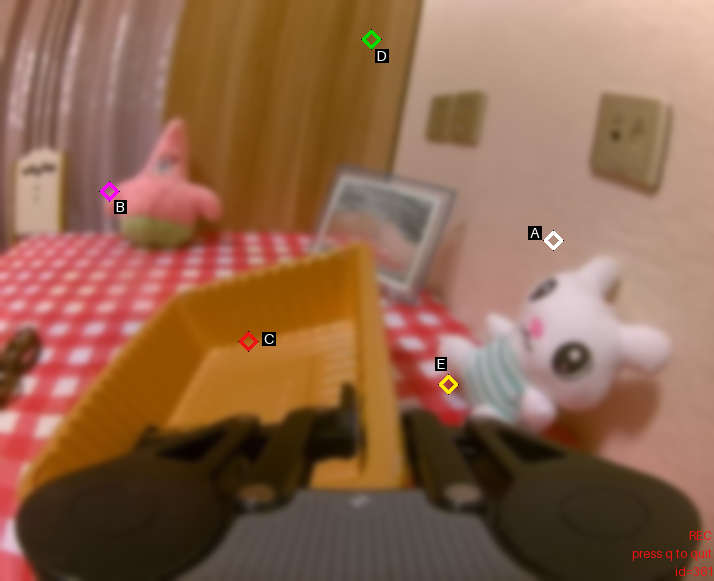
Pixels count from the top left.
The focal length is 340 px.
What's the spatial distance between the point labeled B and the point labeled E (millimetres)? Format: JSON {"estimate_mm": 1622}
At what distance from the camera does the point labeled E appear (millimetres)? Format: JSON {"estimate_mm": 343}
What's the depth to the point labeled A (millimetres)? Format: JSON {"estimate_mm": 336}
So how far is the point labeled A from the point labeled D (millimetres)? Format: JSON {"estimate_mm": 589}
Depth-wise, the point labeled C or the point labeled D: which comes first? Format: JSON {"estimate": "point labeled C"}
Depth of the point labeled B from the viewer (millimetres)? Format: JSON {"estimate_mm": 1253}
